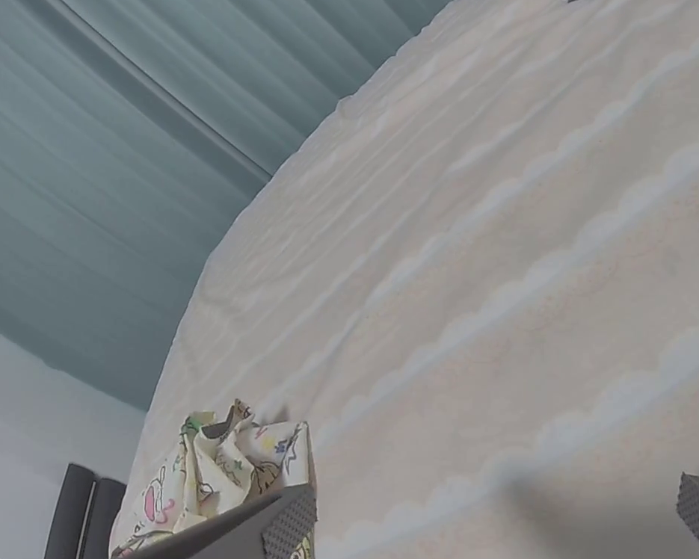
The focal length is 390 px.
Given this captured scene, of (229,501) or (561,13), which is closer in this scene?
(229,501)

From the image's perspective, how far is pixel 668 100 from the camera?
6.13 inches

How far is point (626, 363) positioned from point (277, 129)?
5.090 feet

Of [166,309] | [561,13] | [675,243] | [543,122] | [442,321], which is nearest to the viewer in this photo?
[675,243]

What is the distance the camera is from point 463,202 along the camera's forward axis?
262 mm

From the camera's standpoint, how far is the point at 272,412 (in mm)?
337

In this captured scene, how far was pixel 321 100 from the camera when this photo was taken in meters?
1.433

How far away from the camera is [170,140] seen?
1500 mm

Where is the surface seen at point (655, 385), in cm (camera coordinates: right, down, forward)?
(10.0, 3.6, 9.9)

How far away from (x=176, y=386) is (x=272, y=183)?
2.315 ft

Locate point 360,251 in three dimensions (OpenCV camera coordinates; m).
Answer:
(0.010, -0.026, 0.365)

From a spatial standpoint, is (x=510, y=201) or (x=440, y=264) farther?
(x=440, y=264)

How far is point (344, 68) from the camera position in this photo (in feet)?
4.485

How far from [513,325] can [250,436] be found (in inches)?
8.05

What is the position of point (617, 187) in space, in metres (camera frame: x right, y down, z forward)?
(0.129, -0.048, 0.157)

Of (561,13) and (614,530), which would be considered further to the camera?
(561,13)

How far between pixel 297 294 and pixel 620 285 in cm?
35.6

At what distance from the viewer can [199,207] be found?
165.9 cm

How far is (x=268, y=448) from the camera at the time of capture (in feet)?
0.885

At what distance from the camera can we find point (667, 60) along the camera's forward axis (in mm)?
171

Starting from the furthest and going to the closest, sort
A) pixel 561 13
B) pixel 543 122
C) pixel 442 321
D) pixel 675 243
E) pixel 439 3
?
pixel 439 3 > pixel 561 13 > pixel 543 122 > pixel 442 321 > pixel 675 243

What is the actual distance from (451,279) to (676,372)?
0.467 ft

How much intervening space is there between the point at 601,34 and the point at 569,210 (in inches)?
8.42
